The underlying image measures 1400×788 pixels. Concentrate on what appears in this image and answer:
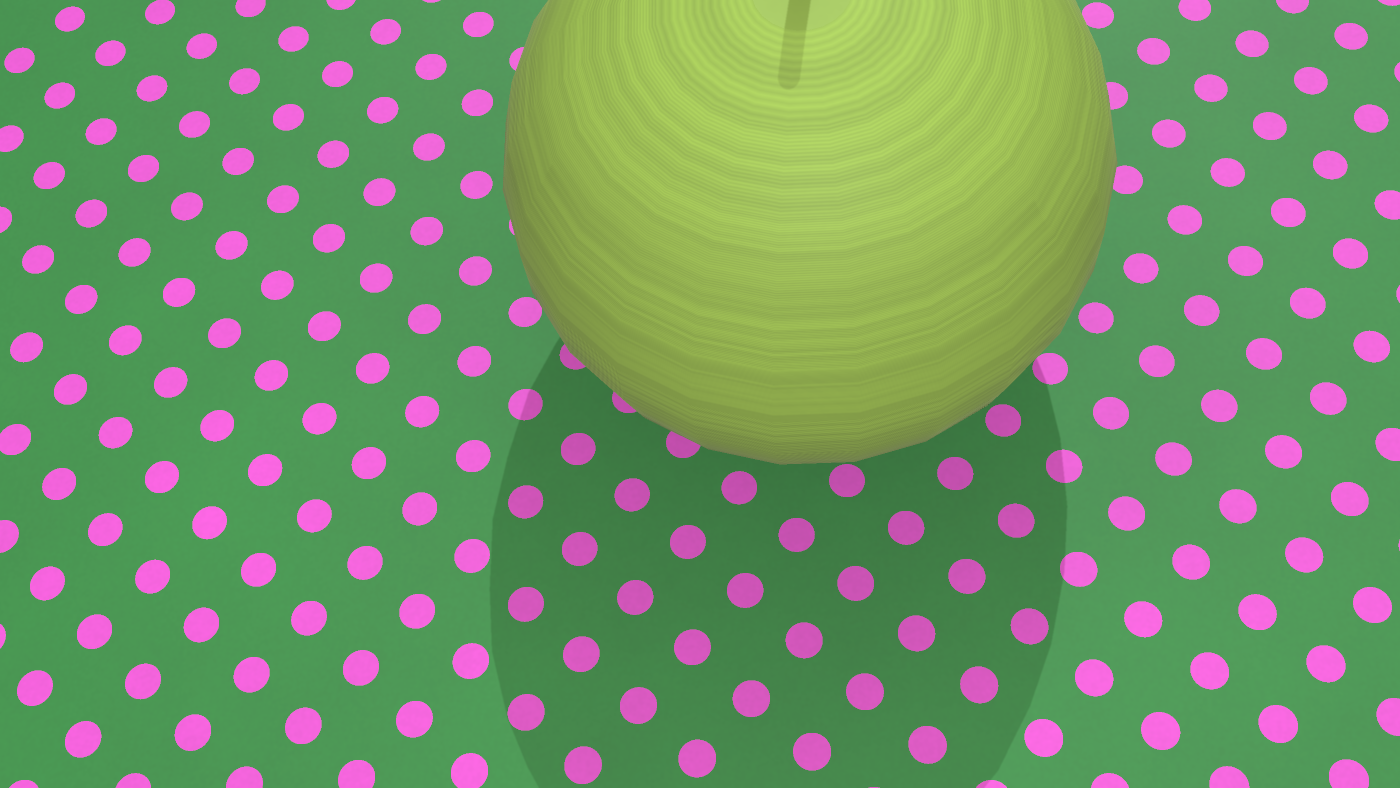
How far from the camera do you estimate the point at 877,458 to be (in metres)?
0.257

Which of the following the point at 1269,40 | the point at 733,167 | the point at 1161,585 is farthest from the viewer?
the point at 1269,40

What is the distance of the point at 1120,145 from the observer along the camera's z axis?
0.276 m

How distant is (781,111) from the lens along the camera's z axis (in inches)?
7.75

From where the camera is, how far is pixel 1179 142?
27.6cm

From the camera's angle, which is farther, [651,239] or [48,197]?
[48,197]

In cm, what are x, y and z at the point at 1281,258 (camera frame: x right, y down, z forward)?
(8.9, -2.1, 26.6)

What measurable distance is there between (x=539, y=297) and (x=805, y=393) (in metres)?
0.042

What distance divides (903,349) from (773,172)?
0.087 feet

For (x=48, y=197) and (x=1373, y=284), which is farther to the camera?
(x=48, y=197)

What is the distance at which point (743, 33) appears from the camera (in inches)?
7.87

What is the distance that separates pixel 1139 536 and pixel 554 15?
0.360 ft

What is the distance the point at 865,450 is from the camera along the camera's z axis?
22.4 centimetres

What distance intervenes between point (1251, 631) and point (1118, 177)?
0.075 m

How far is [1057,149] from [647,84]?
0.049m

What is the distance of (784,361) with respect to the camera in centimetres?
20.5

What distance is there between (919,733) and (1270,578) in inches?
2.14

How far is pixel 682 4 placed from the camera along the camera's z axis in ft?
0.667

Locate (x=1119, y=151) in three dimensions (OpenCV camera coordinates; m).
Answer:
(0.066, -0.038, 0.276)

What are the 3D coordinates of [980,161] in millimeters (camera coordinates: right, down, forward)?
(32, -27, 200)

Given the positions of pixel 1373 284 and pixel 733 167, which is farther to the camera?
pixel 1373 284

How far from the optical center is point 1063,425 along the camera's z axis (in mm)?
257

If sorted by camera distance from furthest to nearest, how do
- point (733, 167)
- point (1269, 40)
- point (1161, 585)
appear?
point (1269, 40) → point (1161, 585) → point (733, 167)
